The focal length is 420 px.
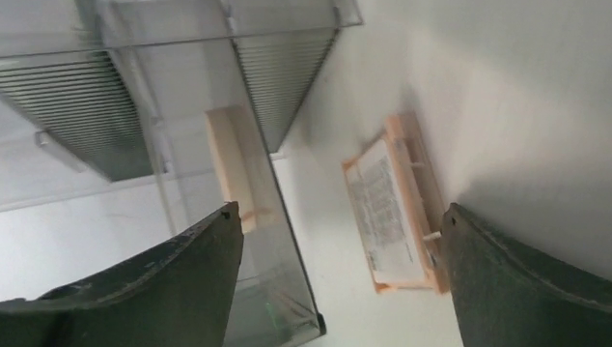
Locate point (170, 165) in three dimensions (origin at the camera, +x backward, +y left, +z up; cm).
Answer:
(-17.6, 5.5, 0.3)

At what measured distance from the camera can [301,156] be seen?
34.9 centimetres

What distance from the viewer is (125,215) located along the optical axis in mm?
661

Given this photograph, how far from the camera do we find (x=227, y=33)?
7.10 inches

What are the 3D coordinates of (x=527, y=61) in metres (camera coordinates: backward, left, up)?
(-0.094, -0.053, 0.027)

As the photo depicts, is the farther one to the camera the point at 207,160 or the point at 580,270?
the point at 207,160

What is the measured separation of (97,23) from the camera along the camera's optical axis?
16.7 centimetres

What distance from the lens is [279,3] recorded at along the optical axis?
18.7 cm

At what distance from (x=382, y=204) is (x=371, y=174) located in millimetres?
14

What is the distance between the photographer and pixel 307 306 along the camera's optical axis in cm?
18.2

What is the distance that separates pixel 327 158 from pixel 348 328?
13.0 centimetres

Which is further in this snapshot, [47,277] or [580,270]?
[47,277]

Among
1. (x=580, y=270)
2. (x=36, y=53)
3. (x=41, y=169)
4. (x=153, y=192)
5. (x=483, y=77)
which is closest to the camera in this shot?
(x=580, y=270)

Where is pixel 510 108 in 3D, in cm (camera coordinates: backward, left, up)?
(-10.3, -5.3, 1.7)

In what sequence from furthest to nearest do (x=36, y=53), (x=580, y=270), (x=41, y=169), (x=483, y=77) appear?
(x=41, y=169) → (x=36, y=53) → (x=483, y=77) → (x=580, y=270)

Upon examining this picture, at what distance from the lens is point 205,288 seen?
11.1 centimetres

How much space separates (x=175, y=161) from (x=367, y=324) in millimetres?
163

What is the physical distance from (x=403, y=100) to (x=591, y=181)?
84 mm

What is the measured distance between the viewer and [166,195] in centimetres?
17.5

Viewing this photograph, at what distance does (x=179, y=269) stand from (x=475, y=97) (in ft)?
0.296

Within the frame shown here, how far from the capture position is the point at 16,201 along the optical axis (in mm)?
597

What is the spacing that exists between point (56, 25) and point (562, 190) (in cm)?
18.0

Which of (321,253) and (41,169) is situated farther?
(41,169)
